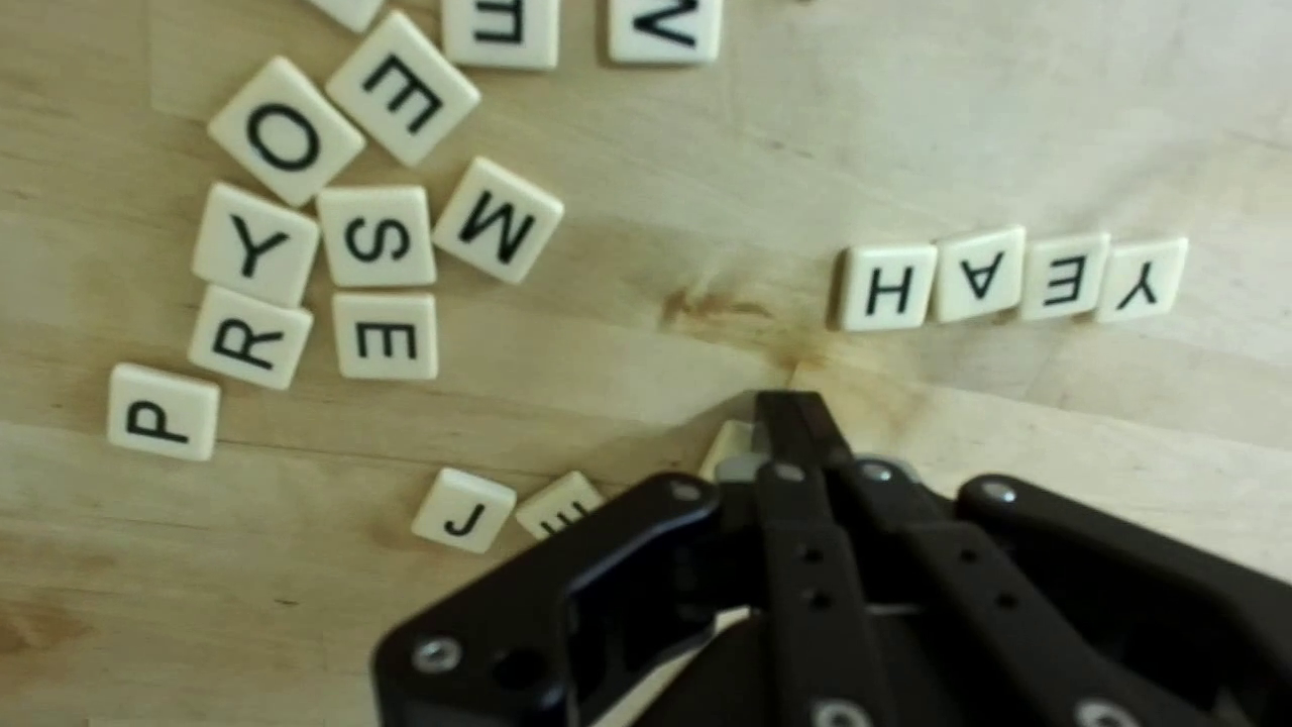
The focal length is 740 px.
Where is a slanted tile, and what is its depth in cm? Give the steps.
Location: (280, 129)
Edges: (250, 171), (323, 97)
Apparent span = sqrt((323 - 250)^2 + (171 - 97)^2) = 104 px
Physical span: about 1.8 cm
Distance = focal length * physical span / apparent span = 740 * 1.8 / 104 = 12.8 cm
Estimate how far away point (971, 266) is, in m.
0.16
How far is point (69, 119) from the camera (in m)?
0.12
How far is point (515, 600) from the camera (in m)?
0.10
